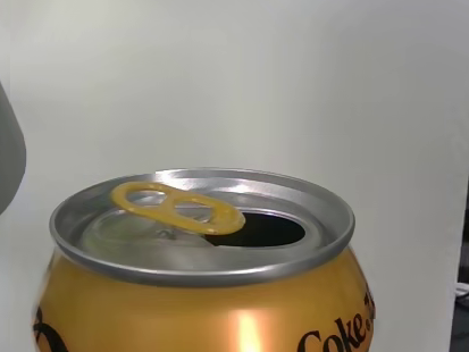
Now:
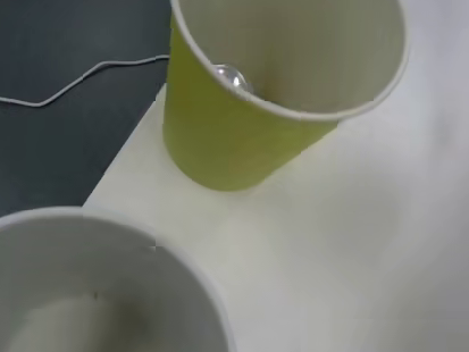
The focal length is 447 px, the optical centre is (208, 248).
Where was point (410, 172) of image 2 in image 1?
out of view
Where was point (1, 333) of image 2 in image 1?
out of view
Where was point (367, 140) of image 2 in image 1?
out of view
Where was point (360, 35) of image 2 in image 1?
out of view
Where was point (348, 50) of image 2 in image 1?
out of view
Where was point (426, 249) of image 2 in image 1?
out of view
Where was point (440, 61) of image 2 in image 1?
out of view
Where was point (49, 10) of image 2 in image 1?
out of view
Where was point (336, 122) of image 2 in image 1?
out of view
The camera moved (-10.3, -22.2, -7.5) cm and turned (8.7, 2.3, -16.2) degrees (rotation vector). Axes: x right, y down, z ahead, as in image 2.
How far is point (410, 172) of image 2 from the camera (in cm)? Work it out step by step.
Match in image 1: out of view, so can't triangulate
Depth ≈ 64.5 cm
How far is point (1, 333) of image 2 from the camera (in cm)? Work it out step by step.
Match in image 1: out of view, so can't triangulate
Depth ≈ 42.2 cm
